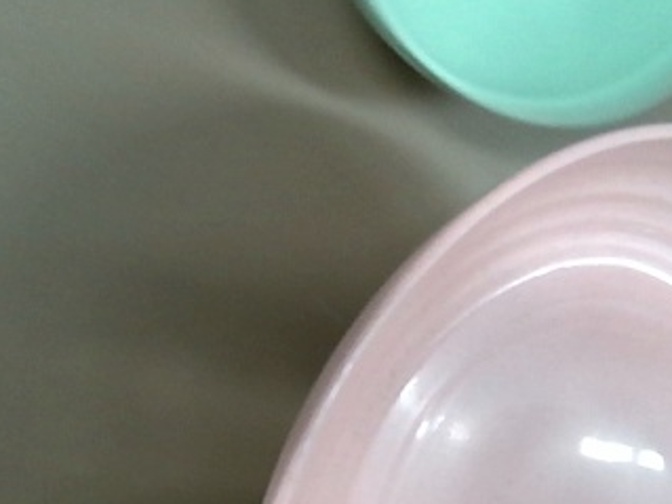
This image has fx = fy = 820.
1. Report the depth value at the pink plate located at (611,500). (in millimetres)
193
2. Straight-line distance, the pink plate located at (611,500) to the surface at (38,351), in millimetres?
180
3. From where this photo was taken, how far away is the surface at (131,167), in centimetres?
26.6
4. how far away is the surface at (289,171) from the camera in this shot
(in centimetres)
28.1
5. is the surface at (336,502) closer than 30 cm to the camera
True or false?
True
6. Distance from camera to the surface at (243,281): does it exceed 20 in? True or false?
False
